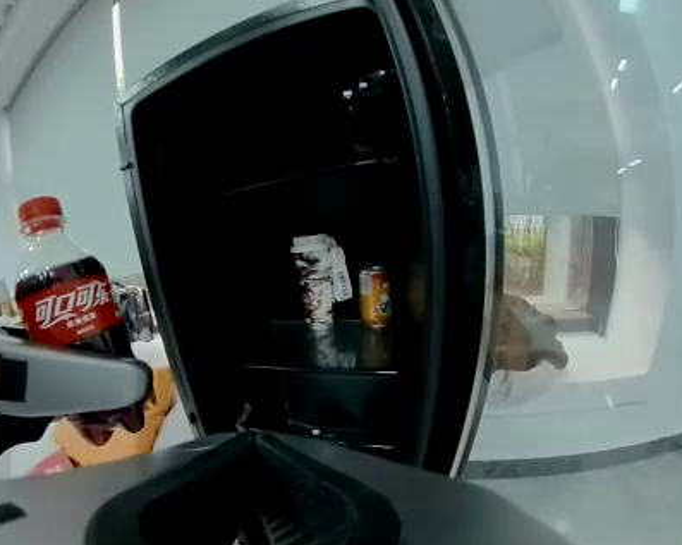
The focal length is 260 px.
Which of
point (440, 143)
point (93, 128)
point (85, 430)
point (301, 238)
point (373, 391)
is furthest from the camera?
point (93, 128)

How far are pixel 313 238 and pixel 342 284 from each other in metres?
0.10

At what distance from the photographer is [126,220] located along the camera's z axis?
92.6 centimetres

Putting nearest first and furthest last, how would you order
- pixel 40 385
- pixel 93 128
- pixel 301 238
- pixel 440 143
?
1. pixel 40 385
2. pixel 440 143
3. pixel 301 238
4. pixel 93 128

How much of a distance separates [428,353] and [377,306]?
0.985ft

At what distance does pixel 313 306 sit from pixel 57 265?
0.44 m

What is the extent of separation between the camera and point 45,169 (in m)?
0.94

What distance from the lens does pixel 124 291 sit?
0.97 meters

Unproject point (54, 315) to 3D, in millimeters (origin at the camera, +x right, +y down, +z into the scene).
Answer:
(-141, 17, 78)

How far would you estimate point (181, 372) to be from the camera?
1.014 feet

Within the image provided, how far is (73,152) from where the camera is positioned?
2.925 feet

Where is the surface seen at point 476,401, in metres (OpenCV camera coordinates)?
(0.116, 0.099, 0.197)

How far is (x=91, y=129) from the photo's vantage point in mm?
850

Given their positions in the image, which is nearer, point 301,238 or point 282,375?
point 301,238

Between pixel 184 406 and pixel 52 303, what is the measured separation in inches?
12.89

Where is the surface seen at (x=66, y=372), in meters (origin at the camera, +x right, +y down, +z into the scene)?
(-0.118, 0.041, 0.067)

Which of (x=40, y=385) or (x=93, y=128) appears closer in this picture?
(x=40, y=385)

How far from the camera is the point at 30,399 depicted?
51 millimetres

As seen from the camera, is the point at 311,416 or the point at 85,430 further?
the point at 311,416

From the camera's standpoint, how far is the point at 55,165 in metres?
0.93

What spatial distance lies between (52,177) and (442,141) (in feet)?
6.60

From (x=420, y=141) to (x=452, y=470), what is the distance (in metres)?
0.28

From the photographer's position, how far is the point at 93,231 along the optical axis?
0.97 m
